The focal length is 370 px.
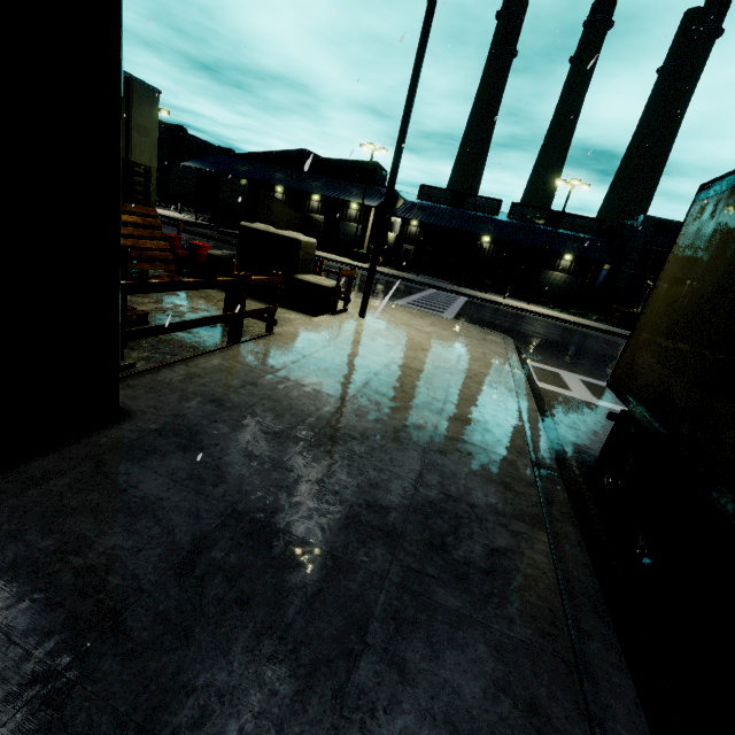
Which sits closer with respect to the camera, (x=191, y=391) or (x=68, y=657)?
(x=68, y=657)

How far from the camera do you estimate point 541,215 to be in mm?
45656

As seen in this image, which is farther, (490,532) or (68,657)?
(490,532)

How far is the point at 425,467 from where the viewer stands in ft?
13.1

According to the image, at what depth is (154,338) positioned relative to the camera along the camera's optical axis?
240 inches

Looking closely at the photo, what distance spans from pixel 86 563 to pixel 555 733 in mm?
2753

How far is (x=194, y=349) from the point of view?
6023mm

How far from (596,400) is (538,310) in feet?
72.1

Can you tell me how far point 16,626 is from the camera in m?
1.81

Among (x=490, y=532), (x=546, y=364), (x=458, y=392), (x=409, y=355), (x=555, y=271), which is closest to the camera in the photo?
(x=490, y=532)

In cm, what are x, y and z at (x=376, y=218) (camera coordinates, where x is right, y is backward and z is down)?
(100, -4288, -1735)

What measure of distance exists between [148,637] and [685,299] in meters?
5.71

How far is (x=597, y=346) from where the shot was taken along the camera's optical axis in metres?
19.0

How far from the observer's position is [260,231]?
10.0 metres

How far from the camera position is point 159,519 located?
8.48ft

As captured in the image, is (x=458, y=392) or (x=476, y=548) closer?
(x=476, y=548)

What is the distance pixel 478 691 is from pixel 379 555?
3.17 ft

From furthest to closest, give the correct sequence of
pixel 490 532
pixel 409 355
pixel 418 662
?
pixel 409 355 → pixel 490 532 → pixel 418 662

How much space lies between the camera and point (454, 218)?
4300 centimetres

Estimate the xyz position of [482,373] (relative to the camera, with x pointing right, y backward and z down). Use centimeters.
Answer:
(253, -805, 14)

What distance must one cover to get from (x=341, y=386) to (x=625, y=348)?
424 cm

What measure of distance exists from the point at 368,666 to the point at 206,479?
1853mm

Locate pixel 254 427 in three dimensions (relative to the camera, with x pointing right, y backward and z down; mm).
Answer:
(-1221, -3967, 651)
